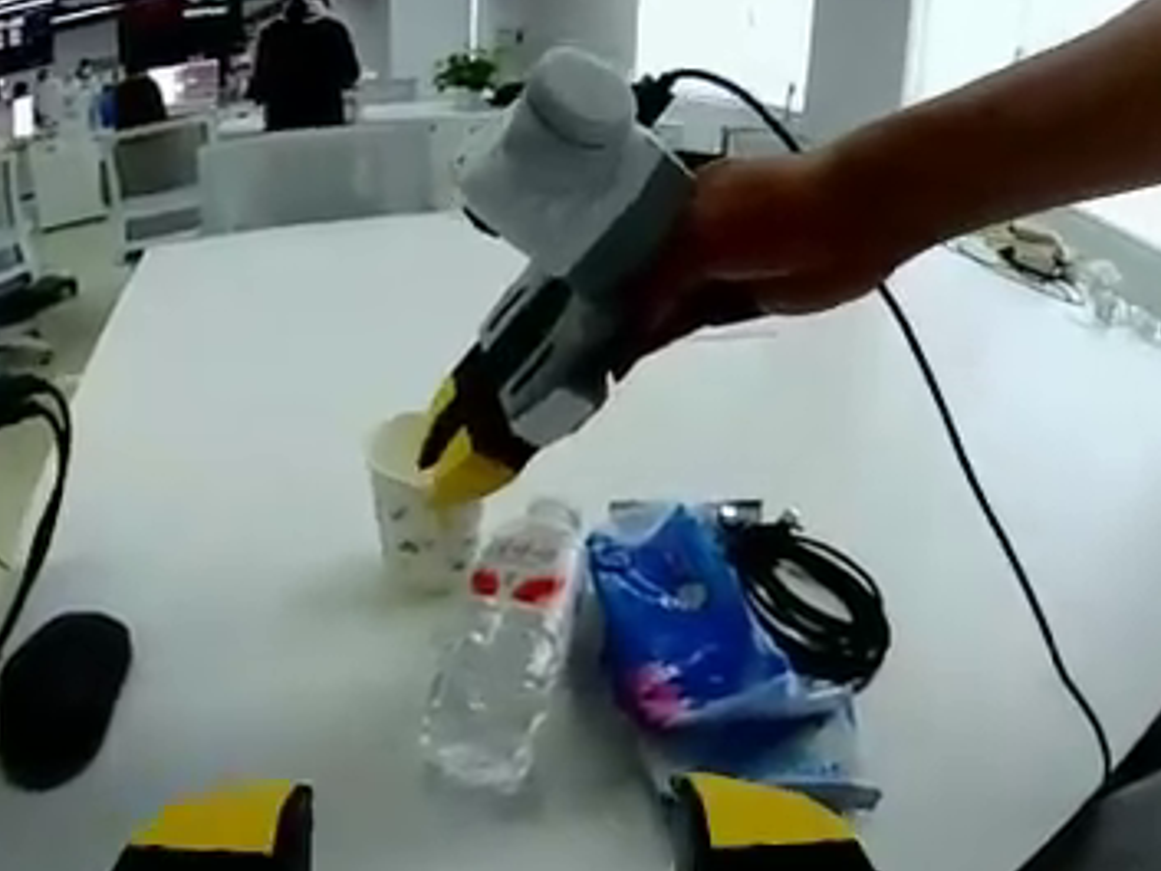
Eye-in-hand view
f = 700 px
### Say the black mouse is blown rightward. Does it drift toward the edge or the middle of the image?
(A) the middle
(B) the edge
A

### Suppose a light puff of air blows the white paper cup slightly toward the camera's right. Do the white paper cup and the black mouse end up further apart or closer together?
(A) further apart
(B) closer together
A

